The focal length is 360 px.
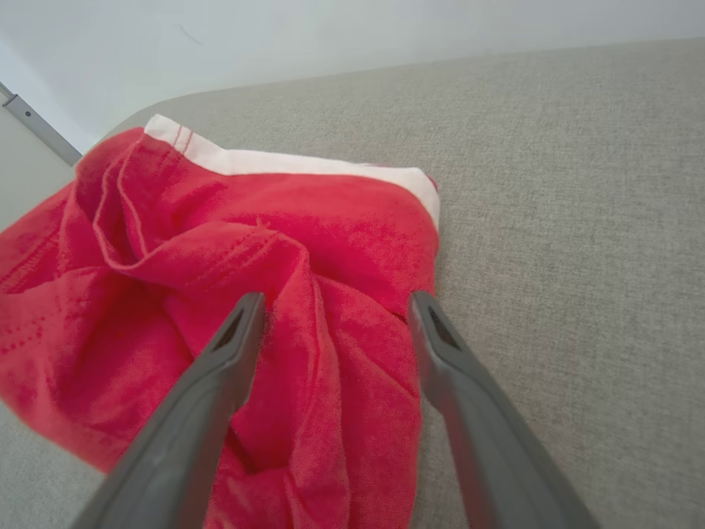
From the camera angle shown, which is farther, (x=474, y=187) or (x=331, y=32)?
(x=331, y=32)

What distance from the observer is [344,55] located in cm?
42.9

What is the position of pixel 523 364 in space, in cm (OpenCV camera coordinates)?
(5.5, 3.3, 11.7)

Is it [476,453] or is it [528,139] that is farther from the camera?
[528,139]

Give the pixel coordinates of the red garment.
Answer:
[246, 221]

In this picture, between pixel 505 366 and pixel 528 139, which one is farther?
pixel 528 139

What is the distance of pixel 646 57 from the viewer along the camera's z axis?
0.197 meters

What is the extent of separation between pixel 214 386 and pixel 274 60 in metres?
0.501

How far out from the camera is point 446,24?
364 mm

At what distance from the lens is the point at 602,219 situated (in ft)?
0.456

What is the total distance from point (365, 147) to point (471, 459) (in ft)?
0.555

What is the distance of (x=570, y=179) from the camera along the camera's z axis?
0.153 metres

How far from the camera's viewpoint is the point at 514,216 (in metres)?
0.150

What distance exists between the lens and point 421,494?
10.7cm

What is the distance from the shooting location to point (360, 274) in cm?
12.5

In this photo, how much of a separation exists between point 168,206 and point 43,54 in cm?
77.9

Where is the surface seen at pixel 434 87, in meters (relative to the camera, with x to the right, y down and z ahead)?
(0.051, -0.110, 0.223)

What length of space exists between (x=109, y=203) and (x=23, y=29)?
76.6cm
